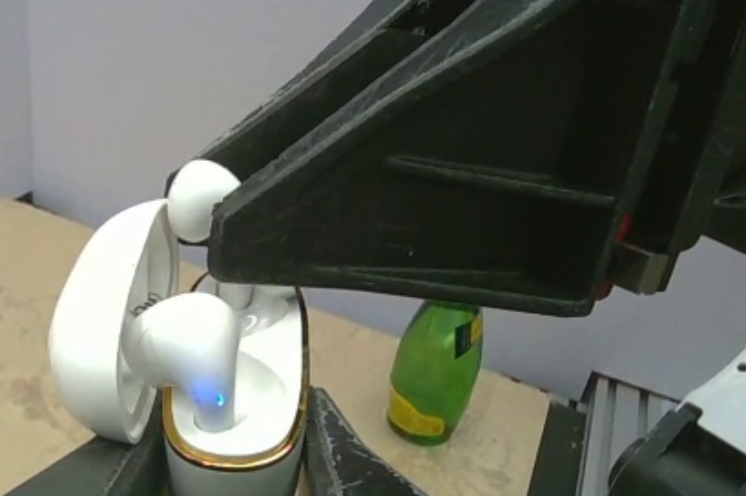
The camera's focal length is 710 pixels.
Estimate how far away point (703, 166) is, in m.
0.141
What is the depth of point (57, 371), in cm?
10.0
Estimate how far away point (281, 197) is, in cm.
12.3
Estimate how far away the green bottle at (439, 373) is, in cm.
56.5
